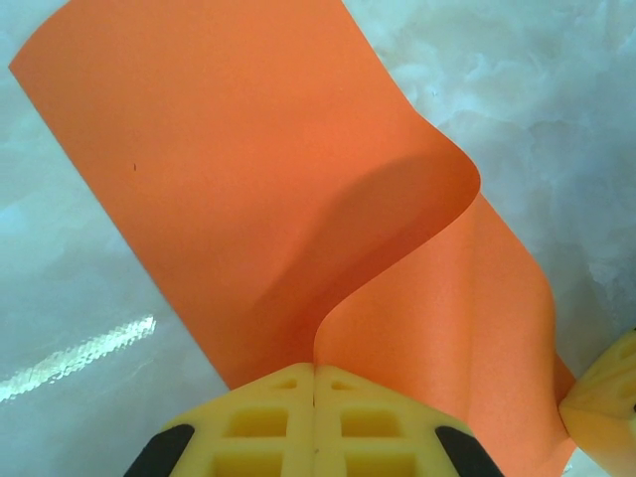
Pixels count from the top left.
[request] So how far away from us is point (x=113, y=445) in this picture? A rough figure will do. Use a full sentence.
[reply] In this image, the depth of point (x=113, y=445) is roughly 10 cm.
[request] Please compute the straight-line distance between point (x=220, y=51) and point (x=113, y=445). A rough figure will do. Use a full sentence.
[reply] A string stretched from point (x=220, y=51) to point (x=113, y=445) would measure 11 cm.
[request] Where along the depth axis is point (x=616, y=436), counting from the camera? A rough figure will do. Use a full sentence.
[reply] Along the camera's viewing axis, point (x=616, y=436) is 10 cm out.
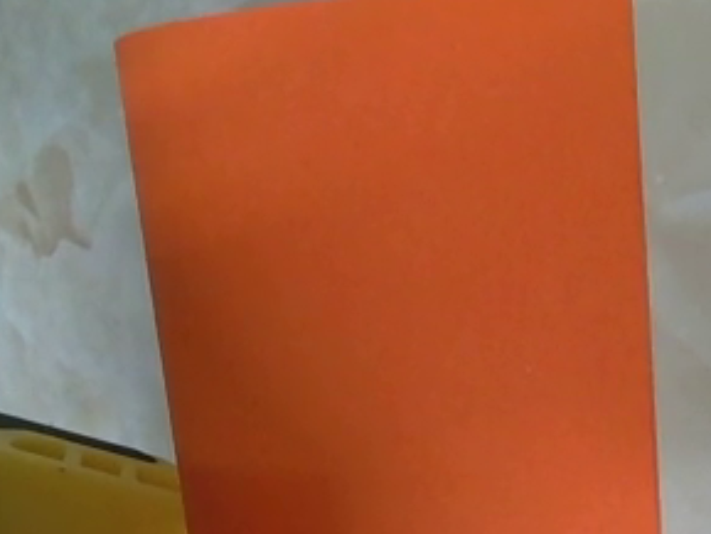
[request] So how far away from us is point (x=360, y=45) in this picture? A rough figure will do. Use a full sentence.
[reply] In this image, the depth of point (x=360, y=45) is roughly 13 cm.
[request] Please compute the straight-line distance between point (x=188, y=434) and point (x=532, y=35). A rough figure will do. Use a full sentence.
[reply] A string stretched from point (x=188, y=434) to point (x=532, y=35) would measure 8 cm.
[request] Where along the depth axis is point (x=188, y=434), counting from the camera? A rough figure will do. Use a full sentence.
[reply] Along the camera's viewing axis, point (x=188, y=434) is 16 cm out.
